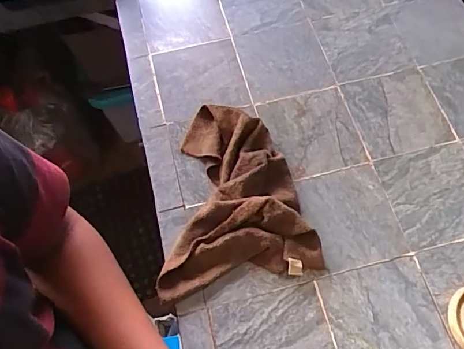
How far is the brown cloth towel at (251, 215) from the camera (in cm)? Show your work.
Edges: (204, 104), (202, 288)
True size ≈ 26.8 cm
Size in the image = √((204 − 202)² + (288 − 104)²) = 184 px
Focal length ≈ 400 px
Distance from the camera = focal length × true size ÷ size in the image = 400 × 26.8 ÷ 184 = 58.3 cm
